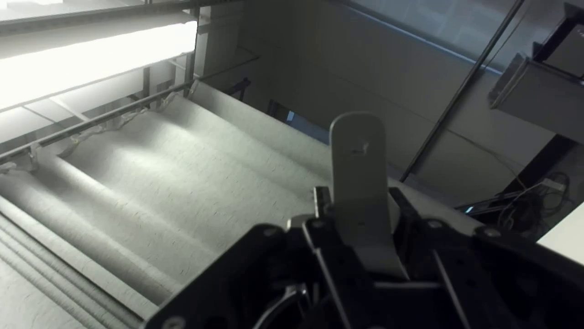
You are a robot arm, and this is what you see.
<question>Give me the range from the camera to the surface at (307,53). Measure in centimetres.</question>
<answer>Approximately 367.2 cm.</answer>
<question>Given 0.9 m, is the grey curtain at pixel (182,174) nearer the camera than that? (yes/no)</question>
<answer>no</answer>
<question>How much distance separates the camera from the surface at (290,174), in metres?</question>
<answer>Somewhere near 2.114 m.</answer>
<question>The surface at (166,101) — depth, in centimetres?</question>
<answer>257.4 cm from the camera.</answer>
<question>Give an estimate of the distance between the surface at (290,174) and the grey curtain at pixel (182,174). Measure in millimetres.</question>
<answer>Estimated: 650 mm.</answer>
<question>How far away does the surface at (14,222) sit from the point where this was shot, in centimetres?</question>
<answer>That's 142.4 cm.</answer>
